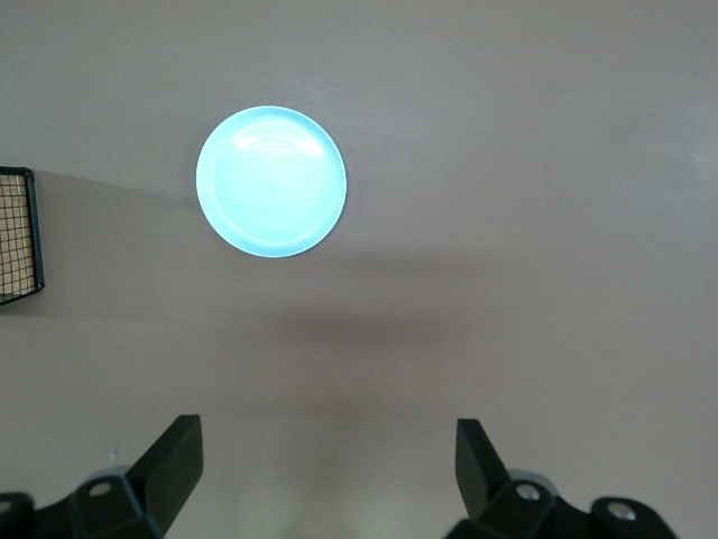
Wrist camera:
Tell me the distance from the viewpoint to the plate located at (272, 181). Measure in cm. 55
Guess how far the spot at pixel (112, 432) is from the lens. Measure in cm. 62
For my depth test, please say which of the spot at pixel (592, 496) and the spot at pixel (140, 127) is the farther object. spot at pixel (592, 496)
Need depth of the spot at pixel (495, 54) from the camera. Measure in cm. 54
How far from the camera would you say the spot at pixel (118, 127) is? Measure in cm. 54
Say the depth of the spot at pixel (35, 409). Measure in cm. 61
